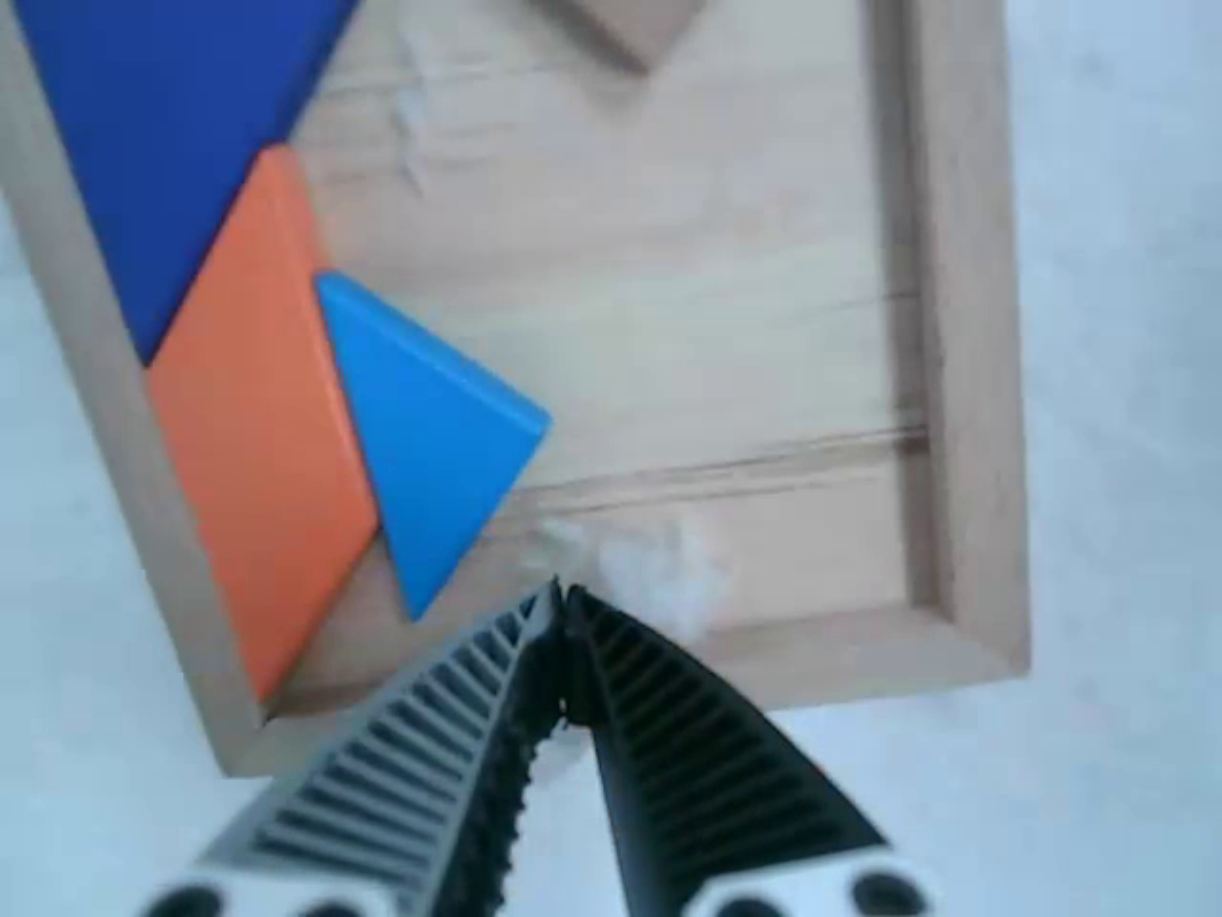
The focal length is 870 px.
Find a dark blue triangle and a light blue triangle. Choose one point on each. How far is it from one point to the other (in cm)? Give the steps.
Dark blue triangle: at (182, 115), depth ≈ 9.9 cm
Light blue triangle: at (430, 430), depth ≈ 11.0 cm
Gap in the image plane ≈ 4.4 cm
Depth gap = 11.0 − 9.9 = 1.1 cm
Distance = √(gap in the image plane² + depth gap²) = √(4.4² + 1.1²) = 4.5 cm
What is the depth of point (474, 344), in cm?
11.4
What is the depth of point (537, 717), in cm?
11.3
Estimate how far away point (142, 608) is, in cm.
13.1
